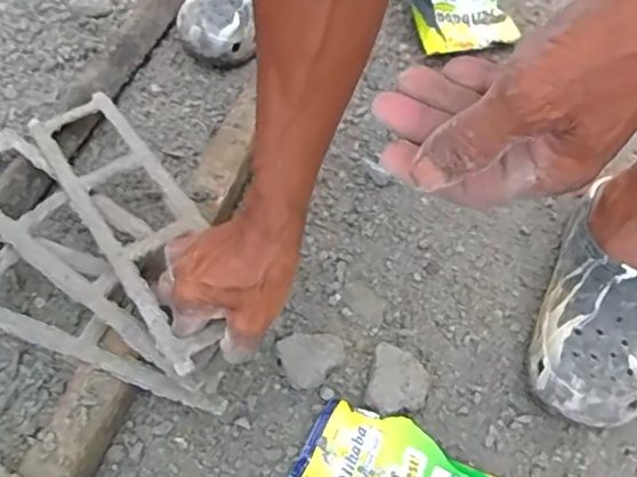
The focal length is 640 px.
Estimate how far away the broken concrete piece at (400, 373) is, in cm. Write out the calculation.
Endpoints: (398, 347), (381, 414)
Real size ≈ 6.0 cm
Size in pixels = √((398 − 381)² + (414 − 347)²) = 69 px
Distance = focal length × real size ÷ size in pixels = 640 × 6.0 ÷ 69 = 55.7 cm
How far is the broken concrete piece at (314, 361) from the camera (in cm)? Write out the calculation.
Endpoints: (275, 354), (345, 354)
Real size ≈ 6.2 cm
Size in pixels = 345 − 275 = 70 px
Distance = focal length × real size ÷ size in pixels = 640 × 6.2 ÷ 70 = 56.7 cm
